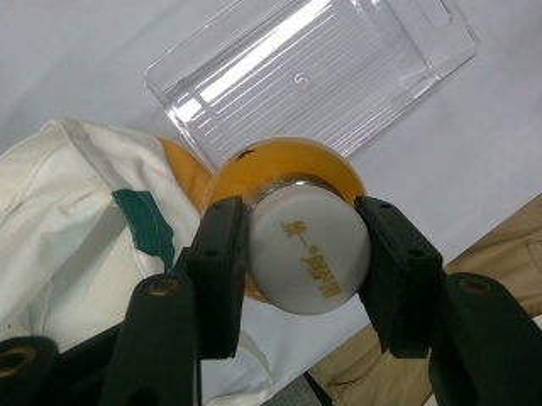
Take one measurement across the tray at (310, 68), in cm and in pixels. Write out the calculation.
Physical span ≈ 33.3 cm
Edges: (152, 91), (464, 62)
Span in pixels = √((464 - 152)² + (91 - 62)²) = 313 px
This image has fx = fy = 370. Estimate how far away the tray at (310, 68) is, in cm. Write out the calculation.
Distance = focal length × physical span / span in pixels = 370 × 33.3 / 313 = 39.4 cm
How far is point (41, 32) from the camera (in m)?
0.351
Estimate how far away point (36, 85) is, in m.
0.356
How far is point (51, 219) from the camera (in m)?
0.286
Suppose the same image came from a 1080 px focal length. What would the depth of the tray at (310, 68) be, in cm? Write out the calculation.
Distance = focal length × physical span / span in pixels = 1080 × 33.3 / 313 = 114.9 cm
